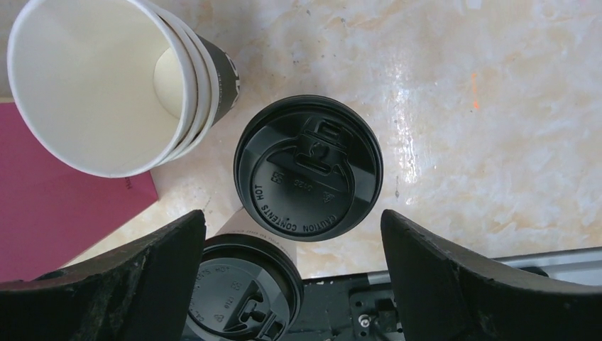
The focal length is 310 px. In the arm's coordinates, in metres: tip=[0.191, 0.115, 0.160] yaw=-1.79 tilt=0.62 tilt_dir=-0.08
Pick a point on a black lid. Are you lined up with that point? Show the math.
Black lid: at (308, 159)
Spot straight below the gripper: (299, 193)
Error right in the image ≈ 0.005 m
Error up in the image ≈ 0.021 m
Image right, in the arm's axes = (cos(yaw), sin(yaw)) = (cos(-1.79), sin(-1.79)) = (-0.217, -0.976)
Image up, in the arm's axes = (-sin(yaw), cos(yaw)) = (0.976, -0.217)
Move = error right × image right + error up × image up = 0.005 × (-0.217, -0.976) + 0.021 × (0.976, -0.217) = (0.019, -0.009) m
Goal = tip + move = (0.191, 0.115) + (0.019, -0.009) = (0.210, 0.106) m
Distance to move = √(0.019² + (-0.009)²) = 0.021 m
Lined up (within 0.02 m)? 0.021 ≥ 0.02, so no
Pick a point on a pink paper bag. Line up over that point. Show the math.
Pink paper bag: at (65, 206)
Spot straight below the gripper: (299, 193)
Error right in the image ≈ -0.166 m
Error up in the image ≈ -0.020 m
Image right, in the arm's axes = (cos(yaw), sin(yaw)) = (cos(-1.79), sin(-1.79)) = (-0.217, -0.976)
Image up, in the arm's axes = (-sin(yaw), cos(yaw)) = (0.976, -0.217)
Move = error right × image right + error up × image up = -0.166 × (-0.217, -0.976) + (-0.020) × (0.976, -0.217) = (0.017, 0.166) m
Goal = tip + move = (0.191, 0.115) + (0.017, 0.166) = (0.208, 0.281) m
Distance to move = √(0.017² + 0.166²) = 0.167 m
Lined up before the move (within 0.02 m)? 0.167 ≥ 0.02, so no
